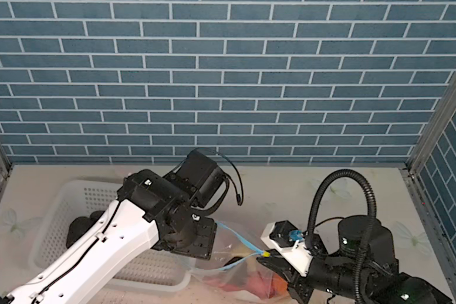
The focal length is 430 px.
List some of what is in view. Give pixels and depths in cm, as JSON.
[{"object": "pink toy fruit", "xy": [262, 282], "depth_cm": 79.1}]
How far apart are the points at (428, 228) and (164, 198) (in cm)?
88.3
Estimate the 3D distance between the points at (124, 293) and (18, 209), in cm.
38.9
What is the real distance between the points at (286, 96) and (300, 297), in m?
0.596
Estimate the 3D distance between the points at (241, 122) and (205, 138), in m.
0.111
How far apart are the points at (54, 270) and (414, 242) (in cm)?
92.5
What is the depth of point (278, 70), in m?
1.036
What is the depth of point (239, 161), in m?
1.247
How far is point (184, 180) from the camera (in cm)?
60.5
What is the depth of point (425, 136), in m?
1.176
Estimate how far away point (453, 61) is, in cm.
102.4
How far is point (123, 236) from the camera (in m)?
0.507
